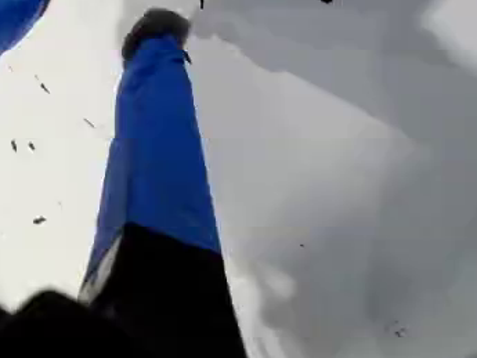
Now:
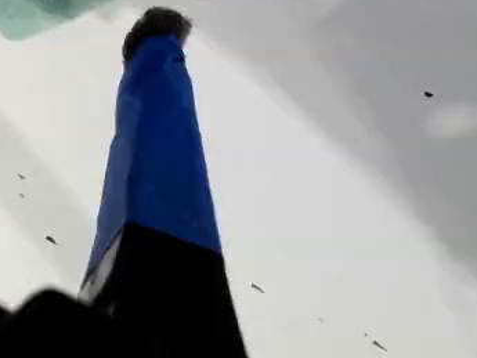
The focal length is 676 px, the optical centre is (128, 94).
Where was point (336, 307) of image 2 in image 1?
[37, 107]
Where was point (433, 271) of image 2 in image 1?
[92, 38]
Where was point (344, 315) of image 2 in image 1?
[43, 117]
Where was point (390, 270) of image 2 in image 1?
[67, 45]
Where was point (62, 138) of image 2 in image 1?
out of view
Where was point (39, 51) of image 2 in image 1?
out of view
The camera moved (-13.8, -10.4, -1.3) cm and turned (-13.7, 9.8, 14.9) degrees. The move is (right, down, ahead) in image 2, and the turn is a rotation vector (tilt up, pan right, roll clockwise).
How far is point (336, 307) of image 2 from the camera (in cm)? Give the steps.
Same point in image 1: (37, 107)
Lens distortion: small
Corrected for the turn = (37, 107) rotated by (13.7, -9.8, -14.9) degrees = (-102, -18)
Shift in x = -102 - 336 = -438 px
Pixels from centre = -102 - 128 = -230 px
Depth = (focal length * move right - pixels from centre * move ahead) / shift = (676 * (-13.8) - (-230) * (-1.3)) / (-438) = (-9328.8 - 299) / (-438) = -9627.8 / (-438) = 22.0 cm
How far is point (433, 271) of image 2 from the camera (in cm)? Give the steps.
Same point in image 1: (92, 38)
Lens distortion: small
Corrected for the turn = (92, 38) rotated by (13.7, -9.8, -14.9) degrees = (-67, -106)
Shift in x = -67 - 433 = -500 px
Pixels from centre = -67 - 128 = -195 px
Depth = (focal length * move right - pixels from centre * move ahead) / shift = (676 * (-13.8) - (-195) * (-1.3)) / (-500) = (-9328.8 - 253.5) / (-500) = -9582.3 / (-500) = 19.2 cm
